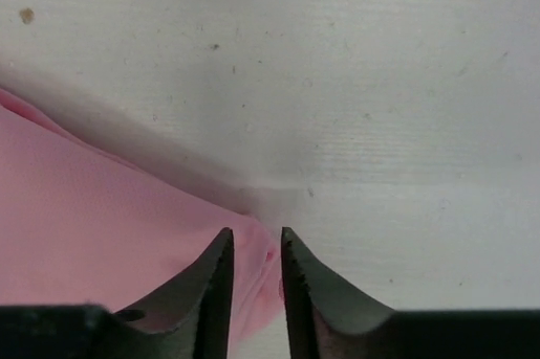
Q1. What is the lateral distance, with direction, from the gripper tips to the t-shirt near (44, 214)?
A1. left by 4 in

